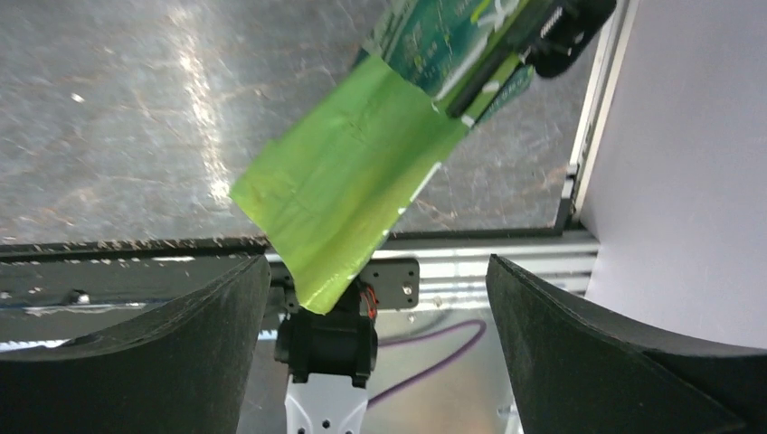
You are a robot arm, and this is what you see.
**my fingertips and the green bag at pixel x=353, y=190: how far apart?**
7.2 centimetres.

